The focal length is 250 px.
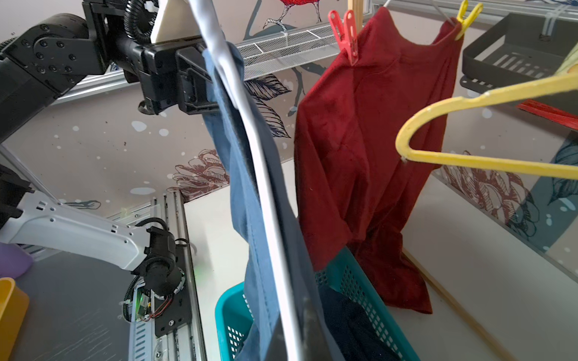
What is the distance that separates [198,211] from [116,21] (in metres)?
0.55

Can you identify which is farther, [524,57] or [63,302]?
[63,302]

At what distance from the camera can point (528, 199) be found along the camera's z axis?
568 millimetres

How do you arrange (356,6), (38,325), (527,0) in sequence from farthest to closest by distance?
(38,325) → (527,0) → (356,6)

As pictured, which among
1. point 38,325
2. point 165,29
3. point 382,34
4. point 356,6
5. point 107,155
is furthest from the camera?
point 107,155

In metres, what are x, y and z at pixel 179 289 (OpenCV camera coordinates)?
(-0.248, 0.231, 0.592)

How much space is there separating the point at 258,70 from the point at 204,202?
40.5cm

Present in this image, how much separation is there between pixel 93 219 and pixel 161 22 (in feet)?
1.25

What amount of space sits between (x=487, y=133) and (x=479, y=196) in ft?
0.54

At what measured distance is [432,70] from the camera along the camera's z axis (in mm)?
403

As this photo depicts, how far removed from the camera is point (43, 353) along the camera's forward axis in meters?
0.55

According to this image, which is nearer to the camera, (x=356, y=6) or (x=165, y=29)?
(x=165, y=29)

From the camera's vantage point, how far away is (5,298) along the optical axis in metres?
0.61

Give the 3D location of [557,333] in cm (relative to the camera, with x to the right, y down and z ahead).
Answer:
(47.7, 25.2, 44.6)

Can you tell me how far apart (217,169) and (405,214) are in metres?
0.59

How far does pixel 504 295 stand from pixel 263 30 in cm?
79.6

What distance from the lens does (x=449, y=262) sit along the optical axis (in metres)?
0.56

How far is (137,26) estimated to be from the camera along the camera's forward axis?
0.26 m

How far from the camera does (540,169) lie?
0.699 feet

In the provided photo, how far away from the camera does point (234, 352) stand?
0.42 meters

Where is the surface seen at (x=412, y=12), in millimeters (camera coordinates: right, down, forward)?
(337, -426, 652)

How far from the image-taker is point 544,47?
40.2cm

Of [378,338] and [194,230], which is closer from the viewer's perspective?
[378,338]
